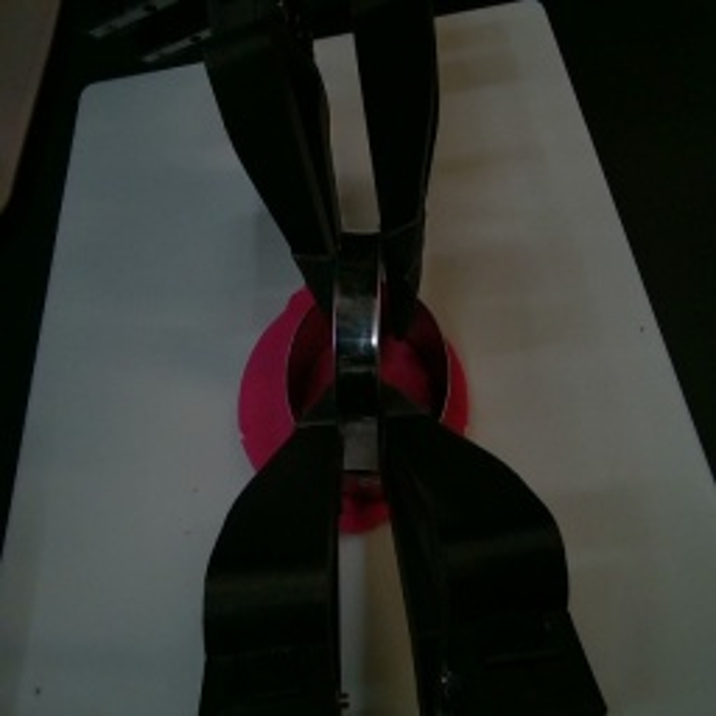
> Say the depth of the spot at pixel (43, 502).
151 millimetres
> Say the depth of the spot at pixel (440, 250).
173 millimetres
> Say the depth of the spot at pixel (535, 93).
192 millimetres
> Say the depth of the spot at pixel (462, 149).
185 millimetres
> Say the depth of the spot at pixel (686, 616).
136 millimetres
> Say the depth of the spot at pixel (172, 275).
173 millimetres
